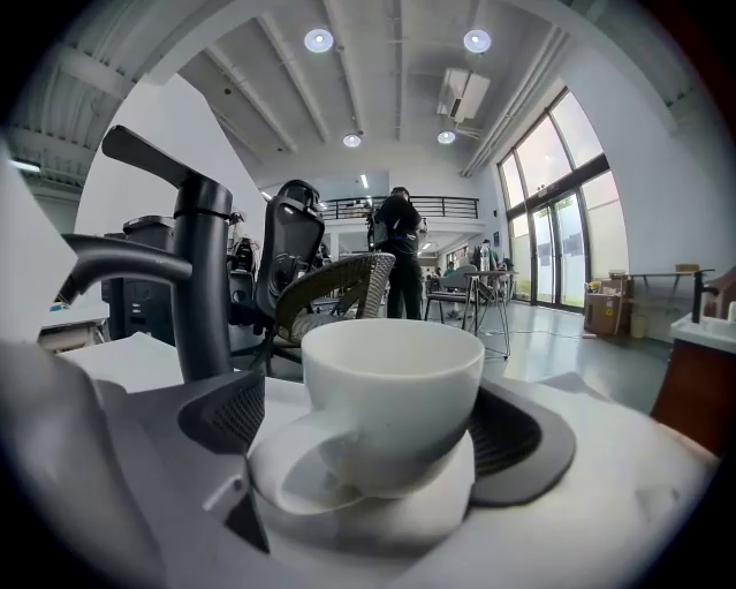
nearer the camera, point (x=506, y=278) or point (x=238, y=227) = Point (x=238, y=227)
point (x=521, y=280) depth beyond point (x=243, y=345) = 2.53 m
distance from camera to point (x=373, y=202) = 5.91 m
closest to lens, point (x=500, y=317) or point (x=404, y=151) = Point (x=500, y=317)
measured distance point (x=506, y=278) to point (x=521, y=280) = 0.52 m
